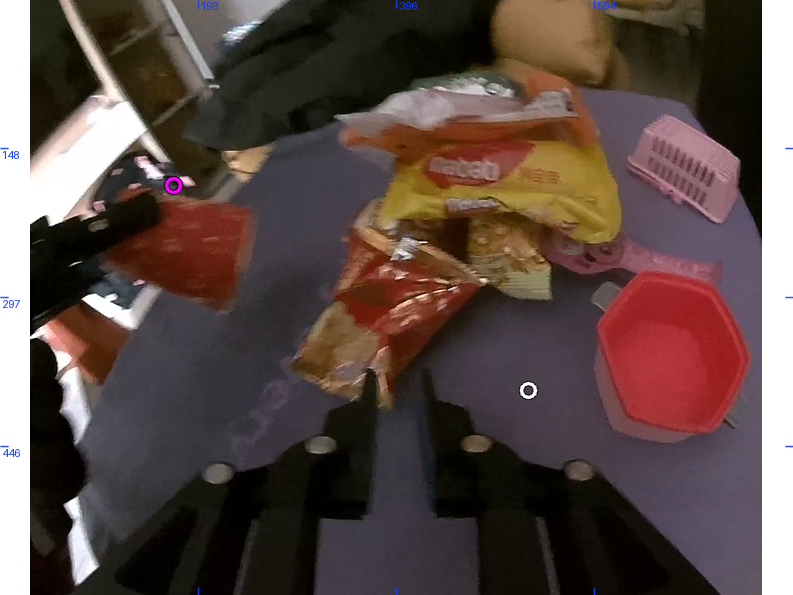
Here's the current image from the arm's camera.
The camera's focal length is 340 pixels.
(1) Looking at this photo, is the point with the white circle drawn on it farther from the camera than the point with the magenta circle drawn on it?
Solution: No
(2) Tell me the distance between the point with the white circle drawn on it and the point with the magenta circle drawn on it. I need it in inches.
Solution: 71.5
